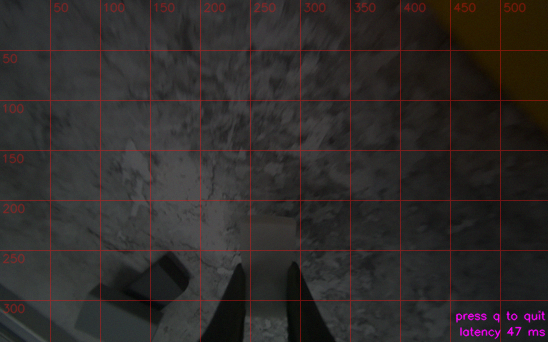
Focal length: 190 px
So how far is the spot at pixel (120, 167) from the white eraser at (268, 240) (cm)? 10.8
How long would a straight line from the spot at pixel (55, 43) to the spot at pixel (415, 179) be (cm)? 23.7
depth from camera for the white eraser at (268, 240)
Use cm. 8.1
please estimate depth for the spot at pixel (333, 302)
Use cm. 13.7
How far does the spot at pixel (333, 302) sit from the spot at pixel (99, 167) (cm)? 18.0
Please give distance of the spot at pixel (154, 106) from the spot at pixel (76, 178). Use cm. 6.8
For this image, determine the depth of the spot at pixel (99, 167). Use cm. 12.4
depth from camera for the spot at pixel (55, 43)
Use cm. 11.5
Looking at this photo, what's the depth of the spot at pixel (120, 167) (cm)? 12.4
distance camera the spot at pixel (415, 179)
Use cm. 12.6
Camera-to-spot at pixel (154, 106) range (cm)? 11.9
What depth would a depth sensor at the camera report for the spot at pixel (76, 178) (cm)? 12.4
